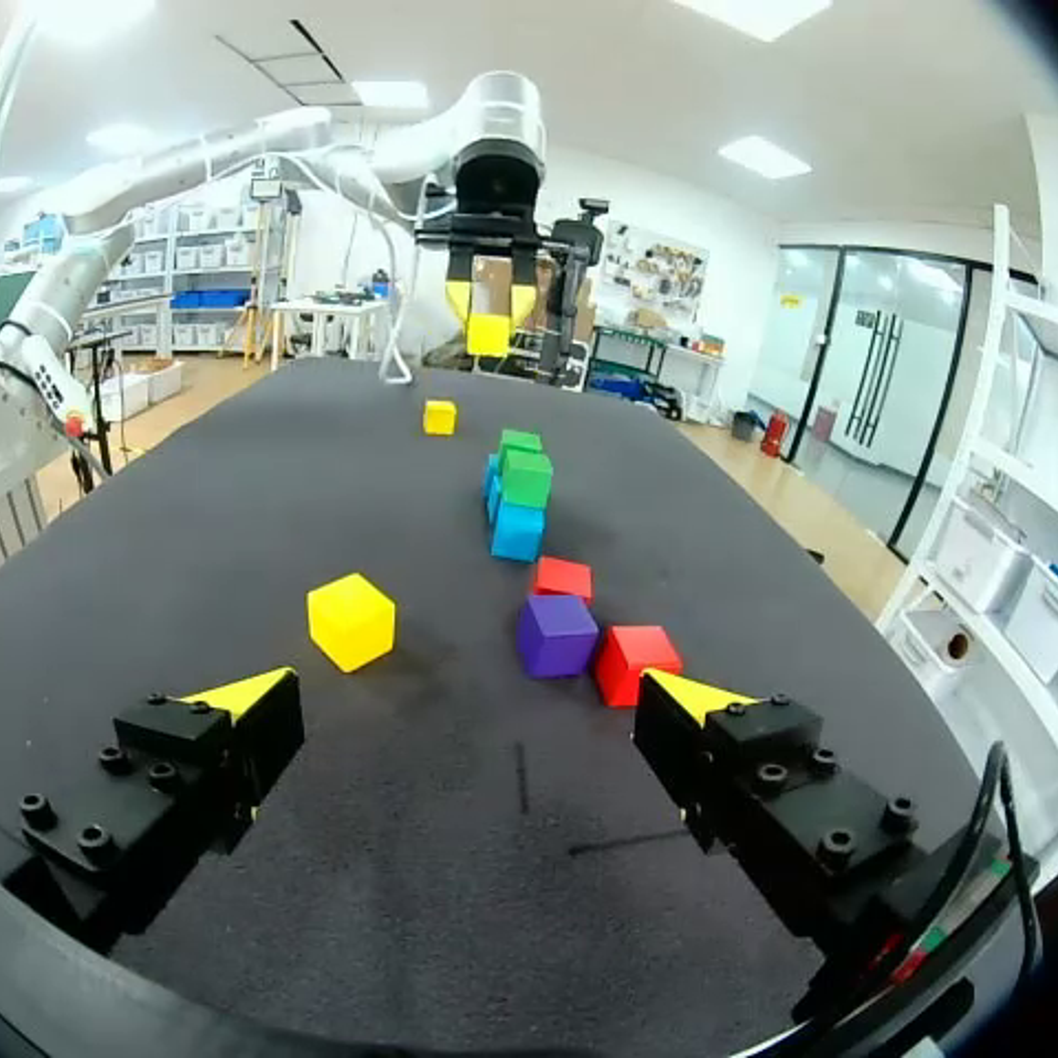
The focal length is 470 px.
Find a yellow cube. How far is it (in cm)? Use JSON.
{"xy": [351, 616], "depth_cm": 19.7}
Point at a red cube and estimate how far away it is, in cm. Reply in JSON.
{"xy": [635, 649], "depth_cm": 20.8}
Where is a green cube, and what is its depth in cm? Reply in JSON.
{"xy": [527, 474], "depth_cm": 30.7}
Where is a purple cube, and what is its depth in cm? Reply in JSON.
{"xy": [556, 633], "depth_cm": 21.0}
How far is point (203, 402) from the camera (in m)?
2.764
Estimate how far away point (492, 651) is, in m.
0.236
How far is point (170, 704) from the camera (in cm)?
6.5
